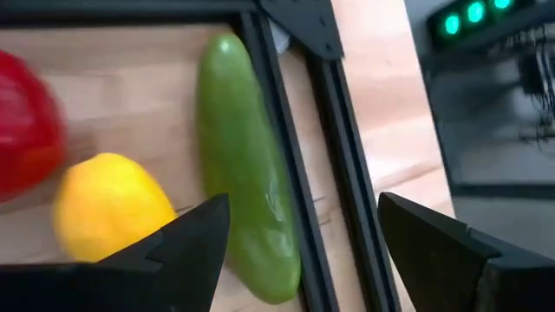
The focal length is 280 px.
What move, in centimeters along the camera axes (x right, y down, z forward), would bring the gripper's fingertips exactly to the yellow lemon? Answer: [-8.9, 0.2, 1.7]
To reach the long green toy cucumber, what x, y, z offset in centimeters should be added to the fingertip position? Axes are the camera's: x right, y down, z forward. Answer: [-3.3, -1.9, 5.3]
